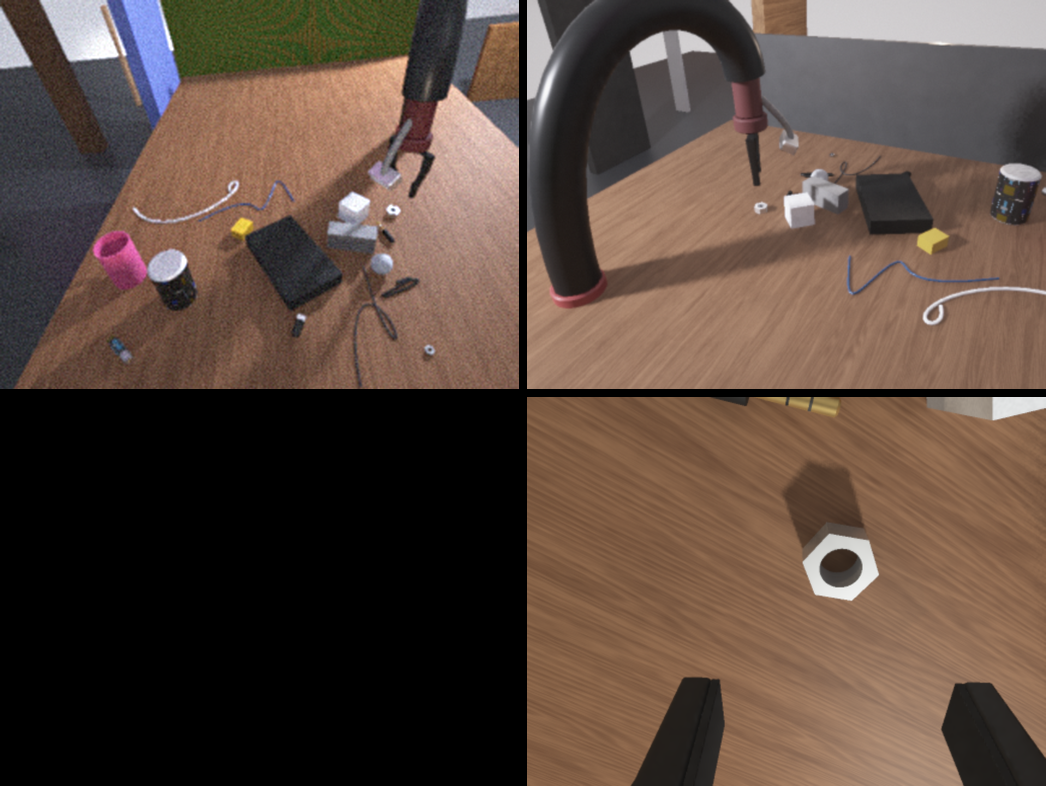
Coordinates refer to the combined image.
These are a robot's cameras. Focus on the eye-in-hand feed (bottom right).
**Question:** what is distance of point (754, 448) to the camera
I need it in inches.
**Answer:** Approximately 5 inches.

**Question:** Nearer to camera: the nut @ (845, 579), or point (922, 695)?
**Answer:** The nut @ (845, 579).

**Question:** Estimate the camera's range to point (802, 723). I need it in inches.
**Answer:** Approximately 8 inches.

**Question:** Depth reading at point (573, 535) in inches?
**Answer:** Approximately 6 inches.

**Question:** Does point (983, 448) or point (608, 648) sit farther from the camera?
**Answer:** Point (608, 648).

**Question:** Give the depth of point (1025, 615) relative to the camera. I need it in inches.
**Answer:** Approximately 7 inches.

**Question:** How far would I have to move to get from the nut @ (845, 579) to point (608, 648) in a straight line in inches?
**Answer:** Approximately 5 inches.

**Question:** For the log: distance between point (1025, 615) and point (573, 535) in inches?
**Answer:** Approximately 8 inches.

